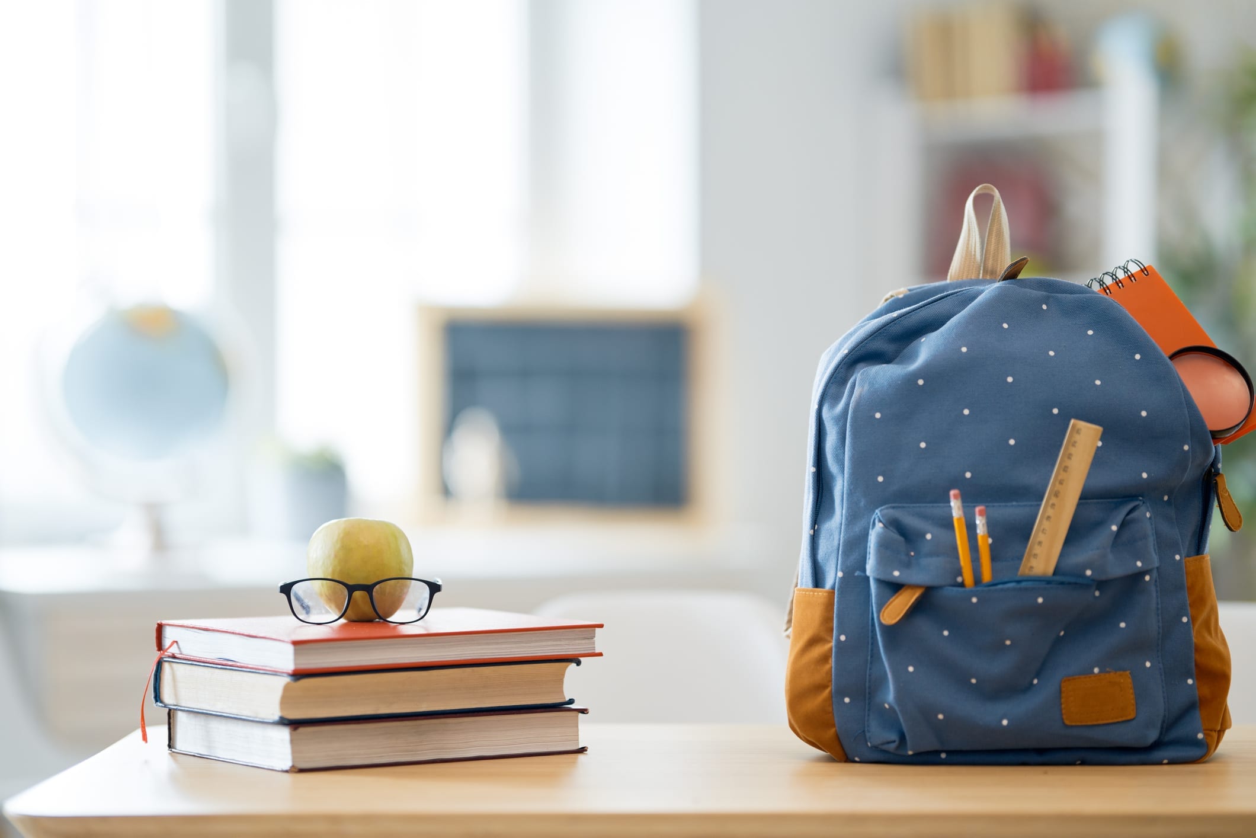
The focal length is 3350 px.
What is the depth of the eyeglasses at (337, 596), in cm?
271.2
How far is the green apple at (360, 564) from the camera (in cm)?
270.2
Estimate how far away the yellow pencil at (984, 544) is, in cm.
262.9
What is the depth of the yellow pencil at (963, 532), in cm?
263.0
